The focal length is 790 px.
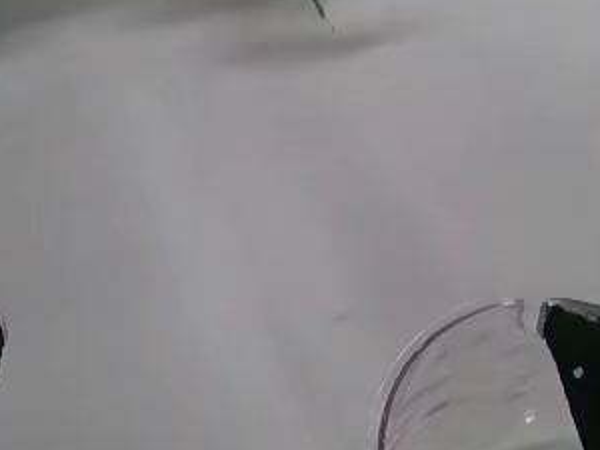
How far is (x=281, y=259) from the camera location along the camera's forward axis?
276 millimetres

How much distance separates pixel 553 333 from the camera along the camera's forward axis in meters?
0.104

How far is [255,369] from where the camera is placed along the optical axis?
250 millimetres

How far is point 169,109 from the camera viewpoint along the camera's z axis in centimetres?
31.6

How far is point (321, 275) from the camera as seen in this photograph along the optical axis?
27.2 cm

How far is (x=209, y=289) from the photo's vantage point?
0.882 ft

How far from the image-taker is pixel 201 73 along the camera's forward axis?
1.072 ft

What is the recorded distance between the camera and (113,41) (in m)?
0.336

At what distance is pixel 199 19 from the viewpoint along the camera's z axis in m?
0.345
